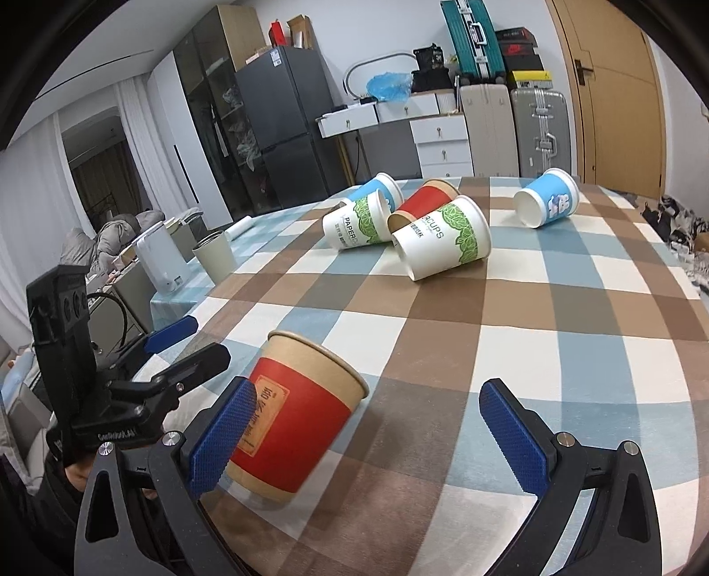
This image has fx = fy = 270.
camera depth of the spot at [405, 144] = 181.5 cm.
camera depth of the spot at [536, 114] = 101.7 cm.
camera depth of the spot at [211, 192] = 235.2 cm.
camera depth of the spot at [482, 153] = 134.3 cm.
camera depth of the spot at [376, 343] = 22.4 cm.
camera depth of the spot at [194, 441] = 6.4 cm.
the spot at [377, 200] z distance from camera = 31.9 cm.
